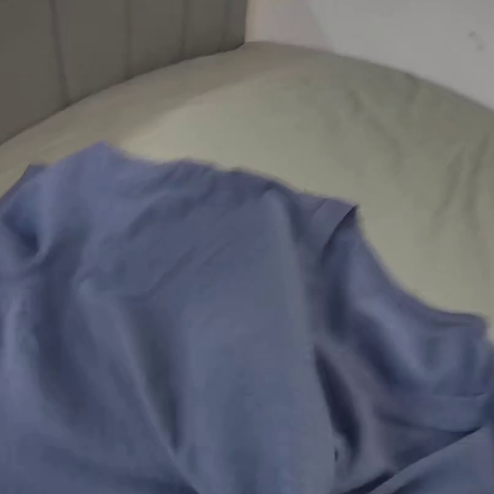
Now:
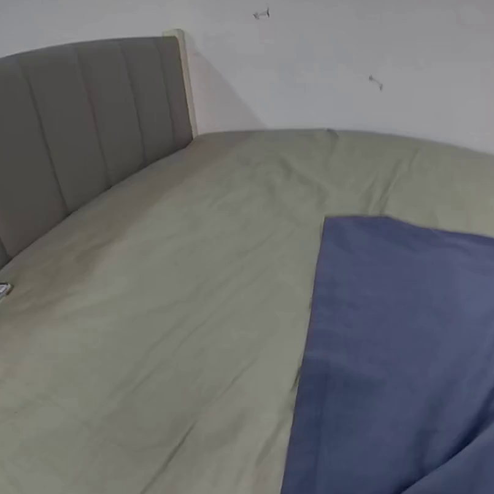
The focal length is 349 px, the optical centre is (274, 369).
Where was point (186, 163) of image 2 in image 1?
[229, 69]
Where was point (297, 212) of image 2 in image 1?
[363, 168]
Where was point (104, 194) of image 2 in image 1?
[118, 86]
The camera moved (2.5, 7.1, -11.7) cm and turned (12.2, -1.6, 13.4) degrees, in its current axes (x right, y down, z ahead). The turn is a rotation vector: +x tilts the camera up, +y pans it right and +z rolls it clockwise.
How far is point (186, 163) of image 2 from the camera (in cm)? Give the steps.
Match in image 1: (229, 69)
Lens distortion: too large to triangulate
Depth by eye ~ 69.9 cm
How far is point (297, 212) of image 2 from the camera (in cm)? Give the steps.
Match in image 1: (363, 168)
Lens distortion: too large to triangulate
Depth by eye ~ 44.9 cm
